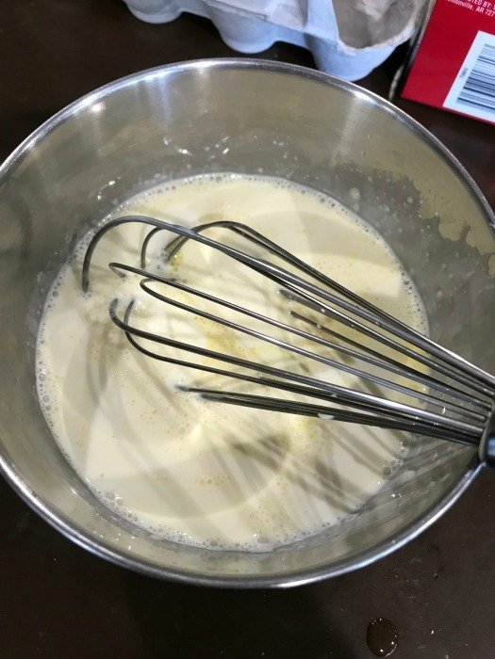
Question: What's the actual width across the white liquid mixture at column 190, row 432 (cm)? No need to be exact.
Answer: 16 cm

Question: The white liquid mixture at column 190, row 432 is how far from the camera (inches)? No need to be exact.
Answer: 15 in

